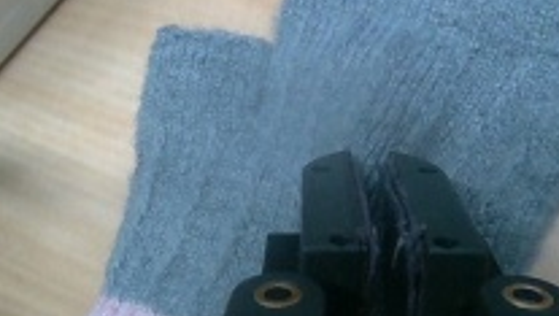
### Not the pixel distance, the real one: how far is pixel (190, 239) from pixel (255, 14)?
(A) 40 millimetres (B) 75 millimetres (C) 139 millimetres (D) 22 millimetres
C

### Not the pixel distance, the real one: how far is pixel (120, 76) from pixel (144, 203)?
(A) 661 millimetres (B) 118 millimetres (C) 372 millimetres (D) 210 millimetres
B

### Not the pixel distance, the real one: how far is pixel (155, 301) from pixel (546, 114)?
(A) 83 millimetres (B) 164 millimetres
A

### What's the front-to-back distance from pixel (144, 203) to pixel (255, 14), relative to the camera?
(A) 56 millimetres (B) 109 millimetres
B

### Now determine: pixel (479, 260) or pixel (120, 76), which is farther from the camera?
(A) pixel (479, 260) (B) pixel (120, 76)
B

### At what distance from the camera does pixel (155, 301) appear?
(A) 198 millimetres (B) 115 millimetres
B

### Estimate depth: pixel (190, 239).
(A) 415 millimetres (B) 116 millimetres (C) 177 millimetres (D) 271 millimetres
B

### Need depth of pixel (546, 114) from the camera.
(A) 107 millimetres (B) 66 millimetres (C) 176 millimetres
A

